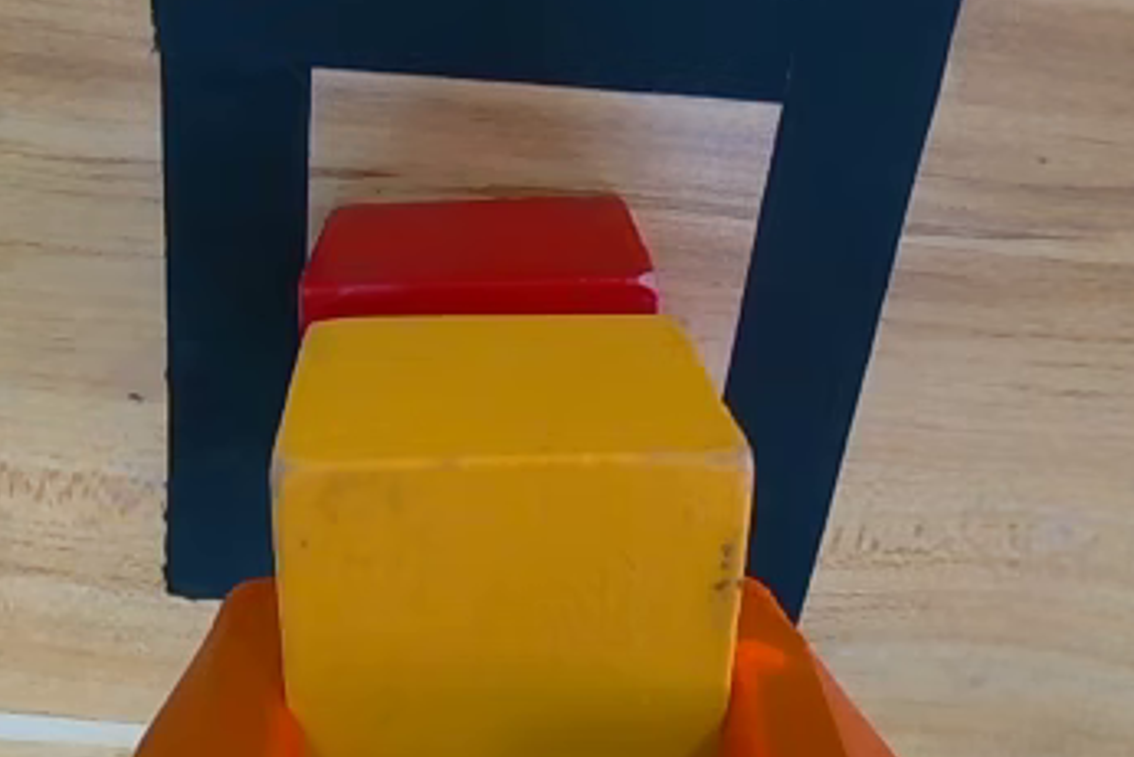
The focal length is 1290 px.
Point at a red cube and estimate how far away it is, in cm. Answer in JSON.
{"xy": [476, 257], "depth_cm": 14.9}
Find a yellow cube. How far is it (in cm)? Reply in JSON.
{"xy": [509, 578], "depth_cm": 10.8}
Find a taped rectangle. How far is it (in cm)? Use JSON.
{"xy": [234, 234], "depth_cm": 17.9}
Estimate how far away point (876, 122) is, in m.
0.170
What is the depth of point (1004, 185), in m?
0.173
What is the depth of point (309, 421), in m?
0.111
